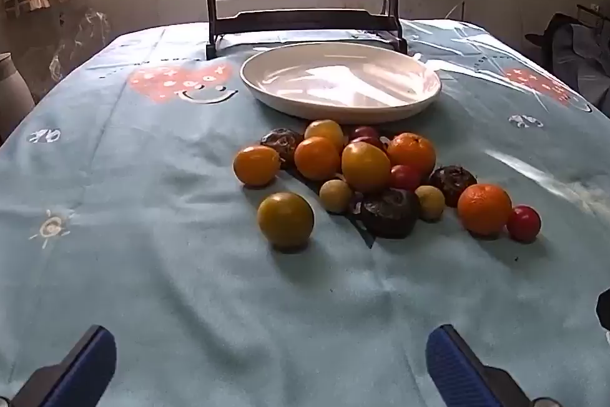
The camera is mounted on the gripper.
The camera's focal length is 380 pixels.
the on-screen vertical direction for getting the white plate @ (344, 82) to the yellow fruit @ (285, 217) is down
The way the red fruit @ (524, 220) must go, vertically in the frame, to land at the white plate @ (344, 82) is up.
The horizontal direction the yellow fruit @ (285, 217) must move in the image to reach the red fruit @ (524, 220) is right.
